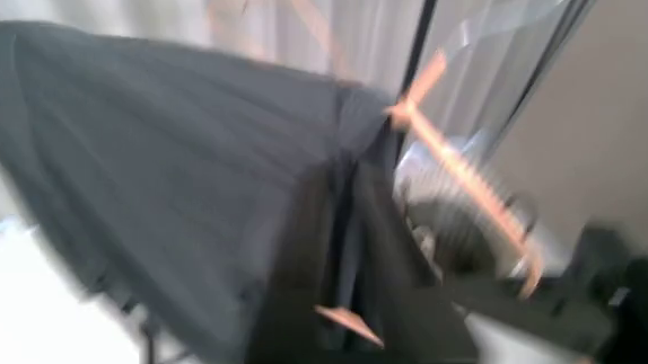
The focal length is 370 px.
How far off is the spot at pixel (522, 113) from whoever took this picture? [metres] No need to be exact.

about 1.6m

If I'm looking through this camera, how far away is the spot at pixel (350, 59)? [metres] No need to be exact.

about 1.3m

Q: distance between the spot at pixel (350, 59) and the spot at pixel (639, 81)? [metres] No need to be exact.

about 0.9m

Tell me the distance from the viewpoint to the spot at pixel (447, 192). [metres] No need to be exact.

about 1.3m

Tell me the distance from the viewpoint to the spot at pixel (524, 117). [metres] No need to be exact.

about 1.6m

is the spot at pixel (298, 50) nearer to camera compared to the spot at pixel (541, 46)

yes

